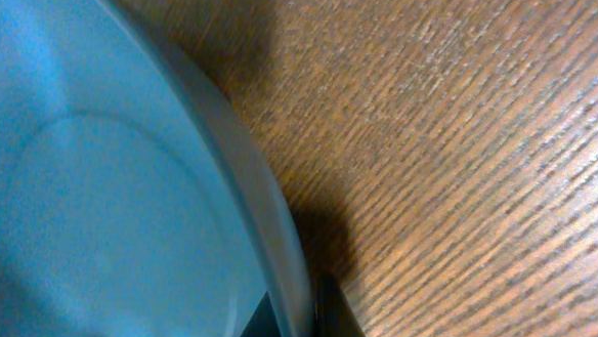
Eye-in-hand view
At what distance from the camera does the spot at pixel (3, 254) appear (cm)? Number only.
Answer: 13.7
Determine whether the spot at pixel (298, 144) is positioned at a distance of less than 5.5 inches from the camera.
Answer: yes
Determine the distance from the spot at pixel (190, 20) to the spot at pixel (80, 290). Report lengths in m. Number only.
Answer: 0.114
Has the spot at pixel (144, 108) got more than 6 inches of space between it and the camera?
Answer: no
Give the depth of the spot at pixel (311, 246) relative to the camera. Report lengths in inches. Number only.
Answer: 3.9
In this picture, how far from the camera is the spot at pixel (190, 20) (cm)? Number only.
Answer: 9.9
